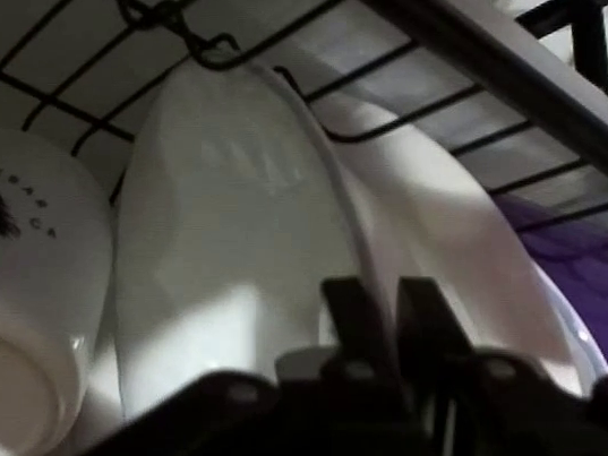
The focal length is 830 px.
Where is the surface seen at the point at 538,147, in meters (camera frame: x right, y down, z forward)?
(0.059, -0.020, 0.219)

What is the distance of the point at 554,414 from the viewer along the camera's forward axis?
0.381ft

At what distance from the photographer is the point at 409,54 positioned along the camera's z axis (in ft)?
0.617

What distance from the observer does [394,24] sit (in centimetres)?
17.6

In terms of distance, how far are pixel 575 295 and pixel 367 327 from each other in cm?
17.0

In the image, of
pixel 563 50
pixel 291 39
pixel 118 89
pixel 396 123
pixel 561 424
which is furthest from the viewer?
pixel 563 50

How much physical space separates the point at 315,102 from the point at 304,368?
95 millimetres

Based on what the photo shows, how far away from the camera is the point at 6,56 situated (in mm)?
274

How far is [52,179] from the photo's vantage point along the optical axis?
0.279 meters

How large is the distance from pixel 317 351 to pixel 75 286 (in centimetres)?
13.7

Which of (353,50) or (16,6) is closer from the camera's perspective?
(353,50)

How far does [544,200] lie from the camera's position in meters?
0.249

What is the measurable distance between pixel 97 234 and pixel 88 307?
0.032m

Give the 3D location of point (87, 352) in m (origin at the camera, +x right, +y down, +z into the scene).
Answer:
(-0.069, 0.040, 0.258)

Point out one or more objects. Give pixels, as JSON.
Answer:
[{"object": "white bowl", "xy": [221, 206]}]

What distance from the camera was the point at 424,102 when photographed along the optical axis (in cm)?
20.6

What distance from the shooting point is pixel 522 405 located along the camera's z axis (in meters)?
0.119

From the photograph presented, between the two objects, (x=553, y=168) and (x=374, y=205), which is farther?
(x=553, y=168)
